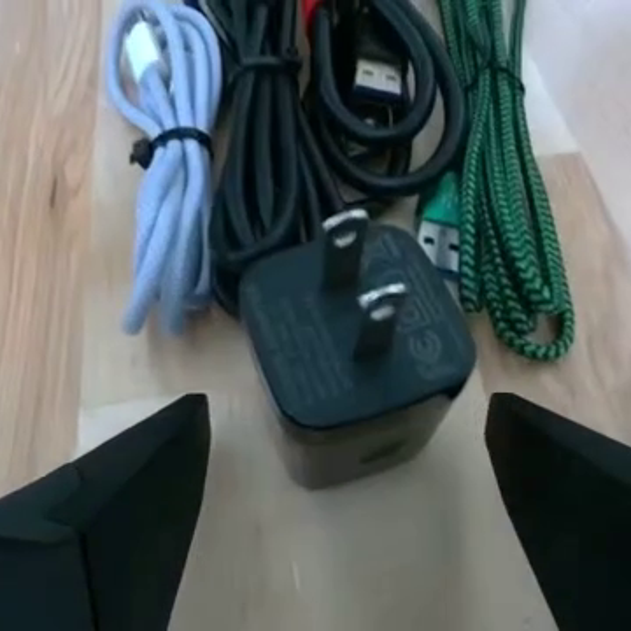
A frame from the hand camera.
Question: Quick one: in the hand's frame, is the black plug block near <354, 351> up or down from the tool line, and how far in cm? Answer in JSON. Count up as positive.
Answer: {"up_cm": 2.1}

